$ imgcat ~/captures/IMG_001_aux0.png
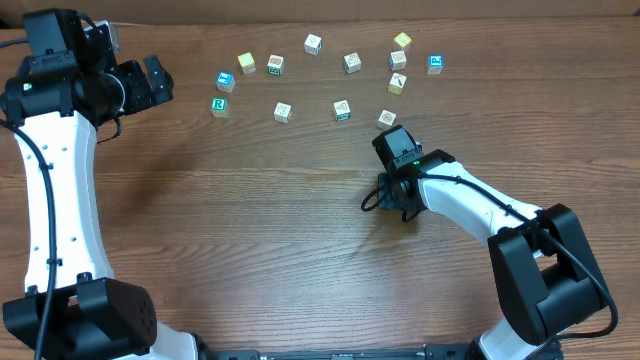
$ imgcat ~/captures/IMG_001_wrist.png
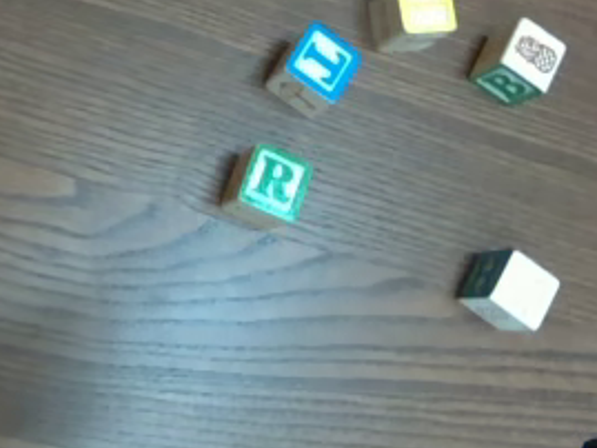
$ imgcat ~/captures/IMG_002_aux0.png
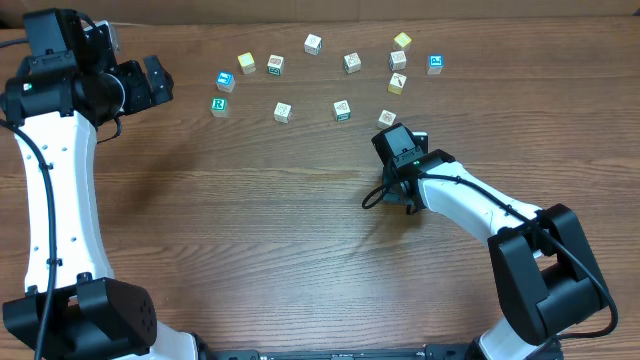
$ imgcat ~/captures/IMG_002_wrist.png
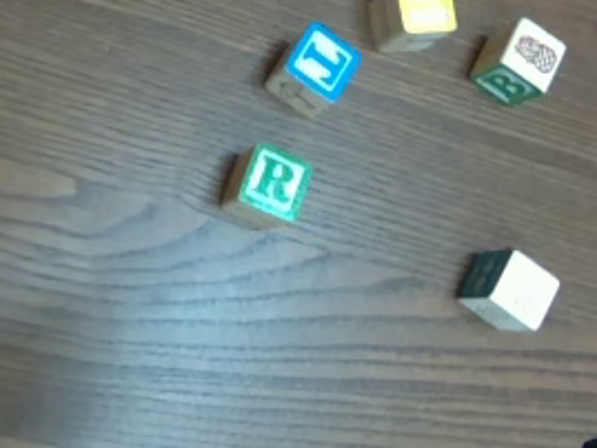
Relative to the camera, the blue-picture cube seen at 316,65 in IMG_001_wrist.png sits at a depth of 0.351 m.
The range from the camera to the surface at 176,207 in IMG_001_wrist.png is 0.349 m.
